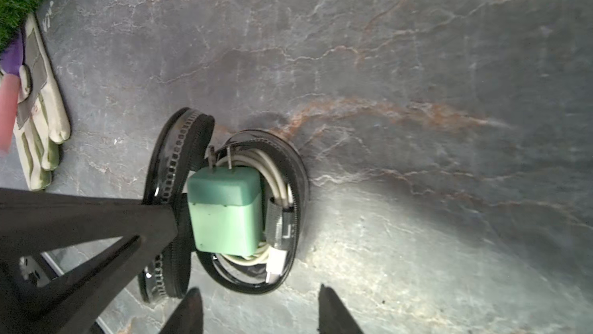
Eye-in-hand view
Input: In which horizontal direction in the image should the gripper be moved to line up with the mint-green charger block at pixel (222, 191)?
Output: left
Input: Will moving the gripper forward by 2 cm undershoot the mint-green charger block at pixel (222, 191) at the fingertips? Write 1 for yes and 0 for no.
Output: 1
